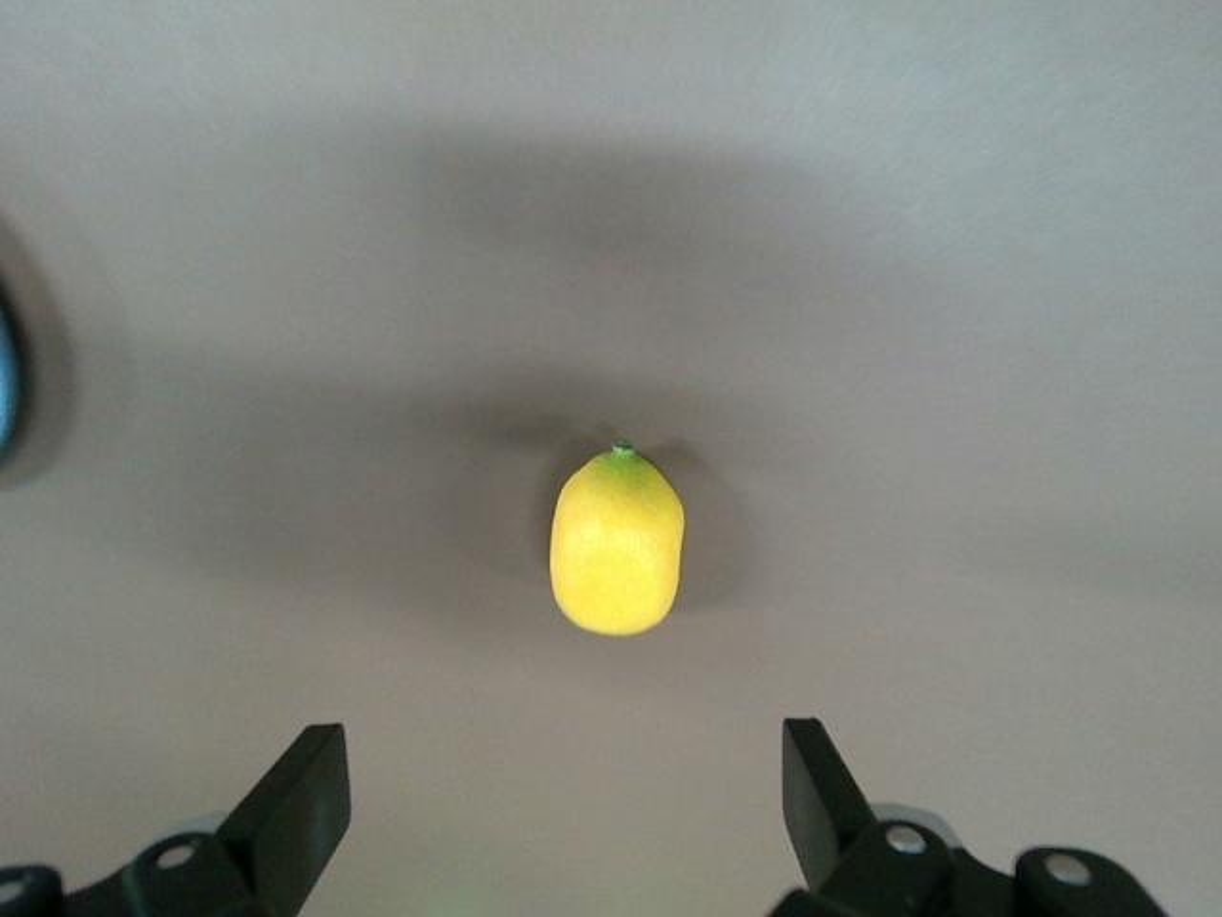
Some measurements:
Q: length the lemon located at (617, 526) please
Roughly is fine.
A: 81 millimeters
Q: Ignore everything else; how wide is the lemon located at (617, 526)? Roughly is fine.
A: 54 millimeters
